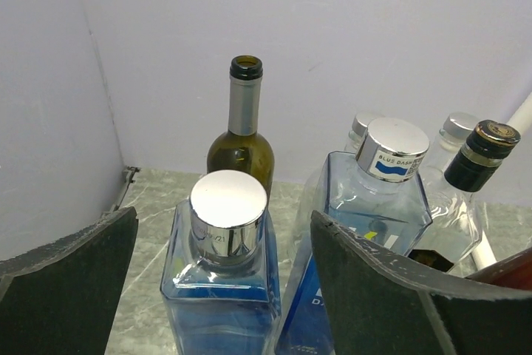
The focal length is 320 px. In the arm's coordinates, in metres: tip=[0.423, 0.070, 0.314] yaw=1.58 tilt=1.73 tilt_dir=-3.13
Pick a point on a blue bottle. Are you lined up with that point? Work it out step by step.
Blue bottle: at (371, 196)
Going straight down, the gripper lands at: (223, 216)
Error right in the picture ≈ 0.085 m
Error up in the picture ≈ 0.033 m
Picture right, in the arm's axes = (cos(yaw), sin(yaw)) = (cos(1.58), sin(1.58)) = (-0.009, 1.000)
Picture up, in the arm's axes = (-sin(yaw), cos(yaw)) = (-1.000, -0.009)
Move = error right × picture right + error up × picture up = 0.085 × (-0.009, 1.000) + 0.033 × (-1.000, -0.009) = (-0.034, 0.085) m
New position = tip + move = (0.423, 0.070) + (-0.034, 0.085) = (0.389, 0.155) m
Length of the move = √((-0.034)² + 0.085²) = 0.092 m
Lined up (within 0.02 m)? 0.092 ≥ 0.02, so no
